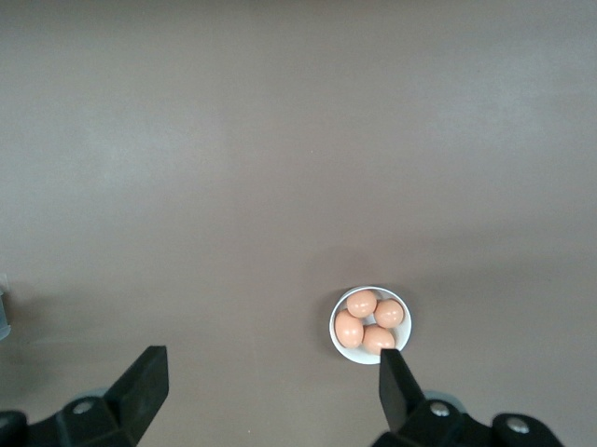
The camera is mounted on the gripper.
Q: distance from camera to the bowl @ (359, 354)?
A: 532 mm.
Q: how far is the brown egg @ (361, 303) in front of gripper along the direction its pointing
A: 339 mm.
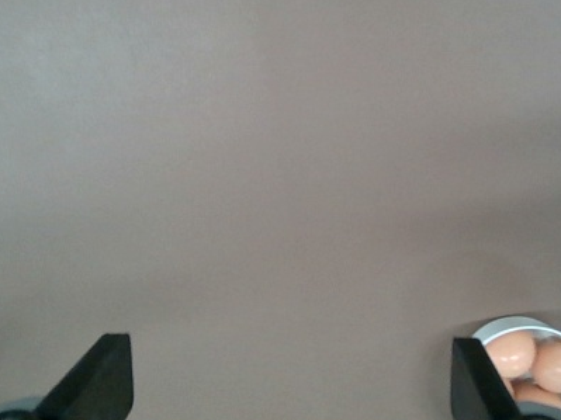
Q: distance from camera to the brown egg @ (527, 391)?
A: 467 mm.
